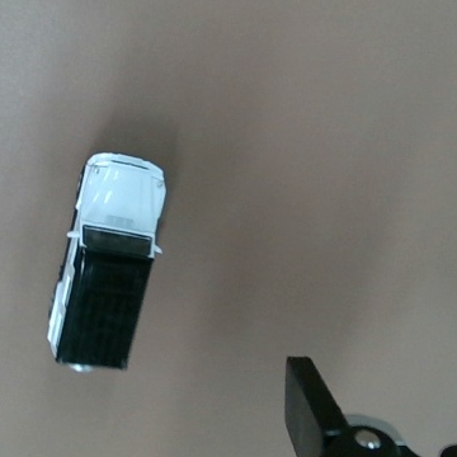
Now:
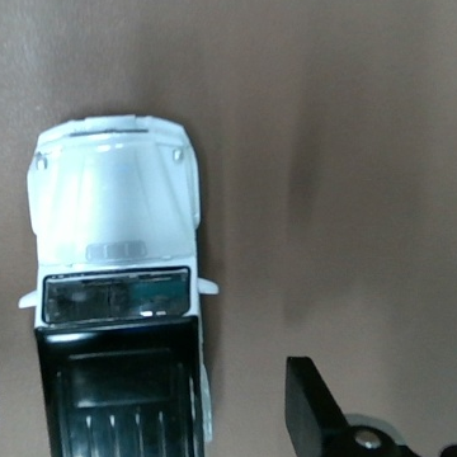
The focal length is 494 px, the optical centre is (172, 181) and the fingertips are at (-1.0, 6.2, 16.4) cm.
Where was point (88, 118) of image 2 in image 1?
[120, 154]
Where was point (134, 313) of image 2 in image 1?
[124, 250]
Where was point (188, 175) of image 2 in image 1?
[161, 195]
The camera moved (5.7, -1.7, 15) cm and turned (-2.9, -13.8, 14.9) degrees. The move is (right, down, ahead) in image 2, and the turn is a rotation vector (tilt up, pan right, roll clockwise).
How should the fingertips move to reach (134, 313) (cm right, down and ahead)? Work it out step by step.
In image 1: (124, 250)
Lens distortion: small
Without the rotation = (124, 250) rotated by (2.9, 13.8, -14.9) degrees = (259, 220)
Disparity in x = 259 − 134 = 125 px
Pixels from centre = 259 − 172 = 87 px
Depth = (focal length × move right − pixels from centre × move ahead) / disparity = (494 × 5.7 − 87 × 15) / 125 = (2815.8 − 1305) / 125 = 1510.8 / 125 = 12.1 cm
Right of the camera = (x − centre x) × depth / focal length = (134 − 172) × 12.1 / 494 = -0.9 cm
Down from the camera = (y − centre y) × depth / focal length = (313 − 181) × 12.1 / 494 = 3.2 cm
From the fingertips = (right, down, depth) − fingertips = (-0.9, 3.2, 12.1) − (-1.0, 6.2, 16.4) = (0.1, -3.0, -4.3) cm
Between the fingers? no
